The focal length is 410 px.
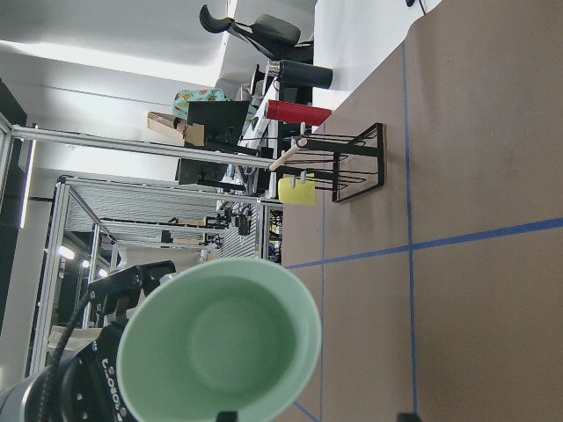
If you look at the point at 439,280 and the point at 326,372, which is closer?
the point at 439,280

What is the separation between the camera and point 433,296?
635mm

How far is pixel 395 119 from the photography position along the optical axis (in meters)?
0.790

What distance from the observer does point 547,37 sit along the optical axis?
1.547ft

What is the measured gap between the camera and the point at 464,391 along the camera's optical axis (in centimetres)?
55.4

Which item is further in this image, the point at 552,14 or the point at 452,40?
the point at 452,40

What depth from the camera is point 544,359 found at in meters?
0.444

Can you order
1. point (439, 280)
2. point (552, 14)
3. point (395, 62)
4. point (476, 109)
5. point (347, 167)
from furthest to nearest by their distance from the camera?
point (347, 167) → point (395, 62) → point (439, 280) → point (476, 109) → point (552, 14)

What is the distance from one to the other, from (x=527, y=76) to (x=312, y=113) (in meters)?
0.925

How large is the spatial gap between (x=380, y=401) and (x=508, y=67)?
0.603 m

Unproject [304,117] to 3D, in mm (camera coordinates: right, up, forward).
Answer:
(78, 314, 1383)

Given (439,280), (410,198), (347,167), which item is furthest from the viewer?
(347,167)

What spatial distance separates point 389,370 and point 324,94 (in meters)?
1.044

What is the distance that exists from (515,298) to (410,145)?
1.097 ft

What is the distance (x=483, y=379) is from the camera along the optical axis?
525mm

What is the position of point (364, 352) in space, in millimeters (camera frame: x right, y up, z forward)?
(169, -292, 830)

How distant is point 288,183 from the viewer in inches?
36.43

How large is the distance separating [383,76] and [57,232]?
5.328 feet

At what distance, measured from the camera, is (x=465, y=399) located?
21.75 inches

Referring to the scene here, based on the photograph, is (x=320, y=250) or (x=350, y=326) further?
(x=320, y=250)

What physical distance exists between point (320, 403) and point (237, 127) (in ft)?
5.511

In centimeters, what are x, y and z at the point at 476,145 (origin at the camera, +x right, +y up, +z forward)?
(27.4, 9.0, 57.1)

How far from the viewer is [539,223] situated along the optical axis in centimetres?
46.3
